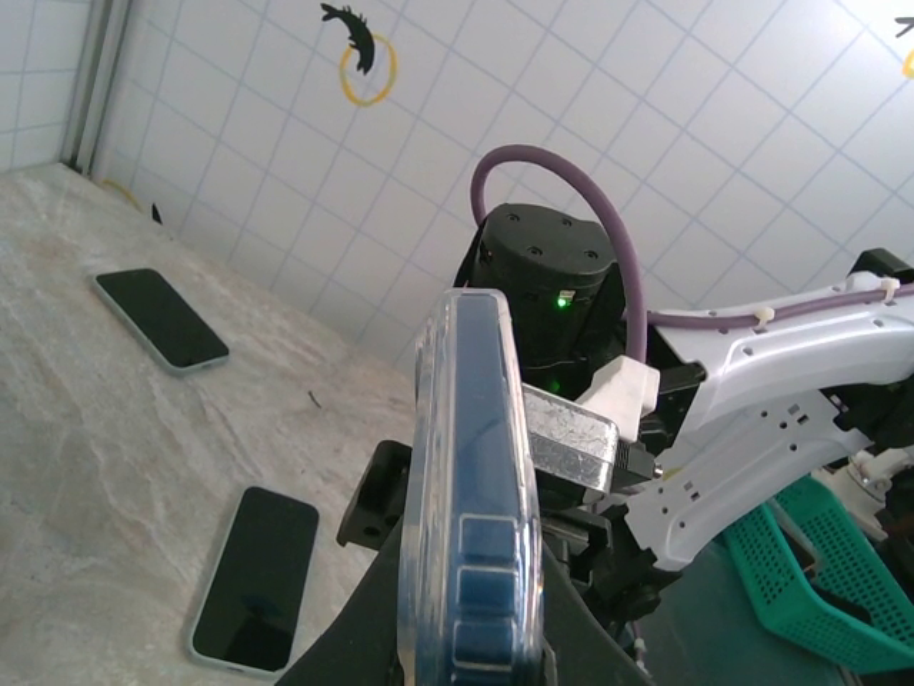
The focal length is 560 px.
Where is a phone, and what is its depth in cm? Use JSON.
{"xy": [243, 632], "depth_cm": 39.6}
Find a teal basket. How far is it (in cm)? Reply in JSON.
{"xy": [854, 575], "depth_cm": 88.5}
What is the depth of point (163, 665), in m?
0.363
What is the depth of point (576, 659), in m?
0.053
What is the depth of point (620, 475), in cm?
16.6
